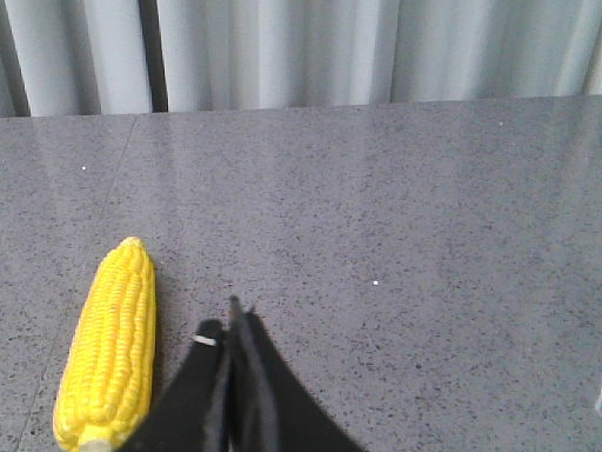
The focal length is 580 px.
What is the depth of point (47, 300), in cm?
43.1
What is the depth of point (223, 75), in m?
0.727
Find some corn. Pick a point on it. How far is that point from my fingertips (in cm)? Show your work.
Where the fingertips would meet: pixel (236, 362), depth ≈ 11.7 cm
Corn: pixel (106, 381), depth ≈ 30.4 cm
Forward = object depth - fingertip depth = 30.4 - 11.7 = 18.7 cm
Right of the fingertips ≈ -6.3 cm
Down from the fingertips ≈ 6.2 cm
Distance = √(forward² + right² + down²) = √(18.7² + (-6.3)² + 6.2²) = 20.7 cm
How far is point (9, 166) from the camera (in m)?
0.612
